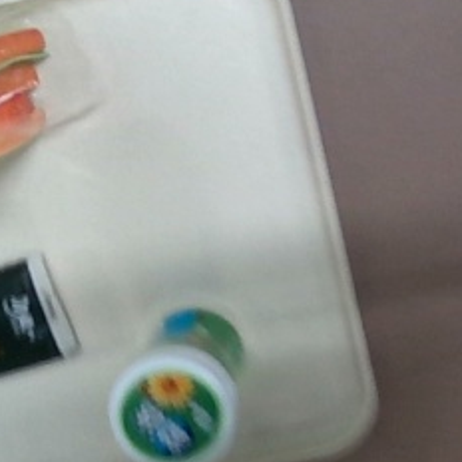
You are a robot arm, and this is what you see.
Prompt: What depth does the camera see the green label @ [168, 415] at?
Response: Approximately 33.4 cm.

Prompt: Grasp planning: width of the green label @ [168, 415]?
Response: It measures about 4.2 cm.

